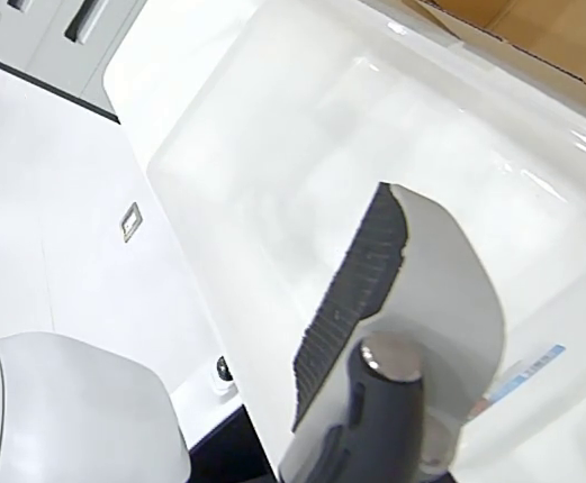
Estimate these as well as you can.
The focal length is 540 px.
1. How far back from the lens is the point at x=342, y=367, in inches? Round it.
3 in
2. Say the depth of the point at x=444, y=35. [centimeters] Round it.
42 cm
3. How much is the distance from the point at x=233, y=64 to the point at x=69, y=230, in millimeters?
2398 mm
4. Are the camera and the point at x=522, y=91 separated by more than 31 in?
No
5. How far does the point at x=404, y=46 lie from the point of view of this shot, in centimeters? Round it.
44 cm
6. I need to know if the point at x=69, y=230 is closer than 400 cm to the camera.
Yes
